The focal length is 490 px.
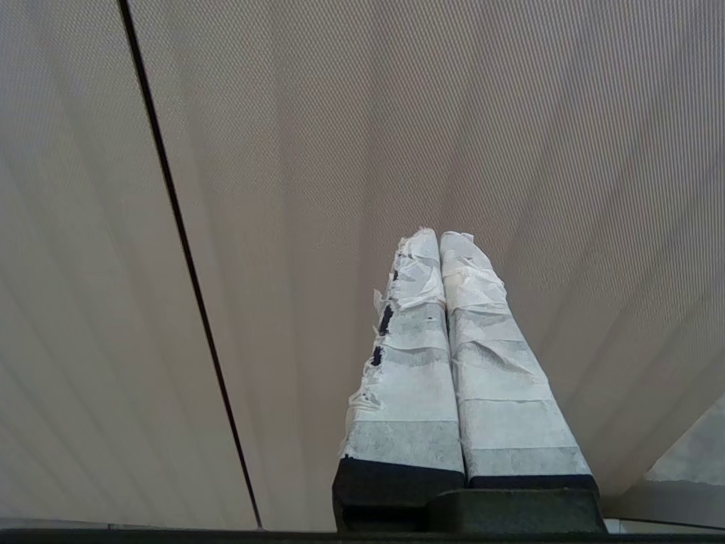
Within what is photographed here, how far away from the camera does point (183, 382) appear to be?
0.412 m

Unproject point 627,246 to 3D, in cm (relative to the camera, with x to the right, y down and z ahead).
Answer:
(15.6, -1.5, 28.2)

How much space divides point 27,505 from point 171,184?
58.9 centimetres

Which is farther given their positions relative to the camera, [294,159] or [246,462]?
[246,462]

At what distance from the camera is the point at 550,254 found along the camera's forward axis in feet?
0.948

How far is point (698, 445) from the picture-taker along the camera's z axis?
0.454m

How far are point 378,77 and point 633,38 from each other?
0.366 feet

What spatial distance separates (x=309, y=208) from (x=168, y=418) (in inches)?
11.17

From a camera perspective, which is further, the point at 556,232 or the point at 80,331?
the point at 80,331

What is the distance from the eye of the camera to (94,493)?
60.1 cm

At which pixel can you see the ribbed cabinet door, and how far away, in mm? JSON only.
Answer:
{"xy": [593, 152], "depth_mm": 243}

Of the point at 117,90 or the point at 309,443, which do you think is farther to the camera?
the point at 309,443

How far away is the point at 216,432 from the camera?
1.544 ft

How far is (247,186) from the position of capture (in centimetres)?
27.1

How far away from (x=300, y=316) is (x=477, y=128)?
6.81 inches

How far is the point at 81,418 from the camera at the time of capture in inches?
18.42

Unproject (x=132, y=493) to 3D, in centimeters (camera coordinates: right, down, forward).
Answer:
(-26.6, 25.8, 59.3)

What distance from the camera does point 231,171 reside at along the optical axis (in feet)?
0.872
